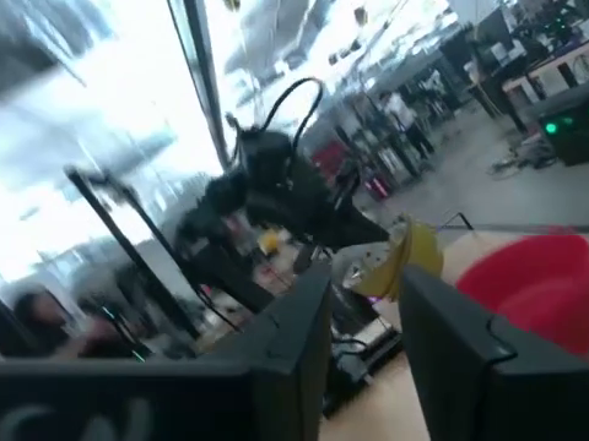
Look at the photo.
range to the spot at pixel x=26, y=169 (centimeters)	344.0
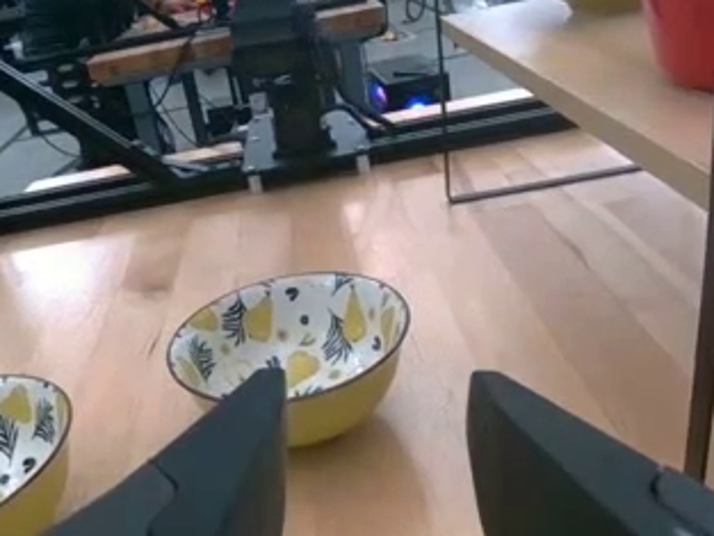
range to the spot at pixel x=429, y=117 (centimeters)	79.3
